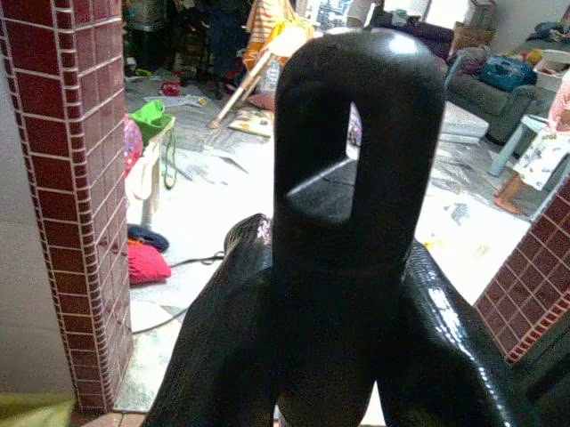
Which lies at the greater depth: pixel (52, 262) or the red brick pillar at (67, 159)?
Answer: Pixel (52, 262) sits farther back.
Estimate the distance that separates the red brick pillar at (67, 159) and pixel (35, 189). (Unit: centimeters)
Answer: Approximately 7.0 cm.
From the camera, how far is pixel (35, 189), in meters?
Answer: 0.484 m, roughly.
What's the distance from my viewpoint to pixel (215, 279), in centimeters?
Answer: Close to 6.6 cm.
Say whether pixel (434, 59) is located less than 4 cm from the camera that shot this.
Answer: no
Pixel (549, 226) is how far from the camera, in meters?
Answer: It's about 0.795 m away.
